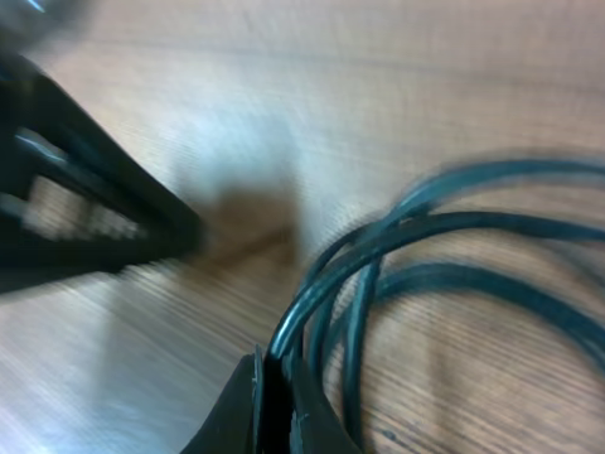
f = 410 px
What's the z-distance of the point at 574,178 from the camera? 16.1 cm
What's the z-distance of the point at 574,109 from the camera? 17.2 cm
What's the z-distance of the point at 245,125 from the camera? 22.2 cm
What's the z-distance of the point at 455,333 from the camera? 15.1 cm
What's the z-distance of the point at 245,352 from the camera? 17.1 cm
What's the z-distance of the point at 311,433 from the camera? 6.1 cm
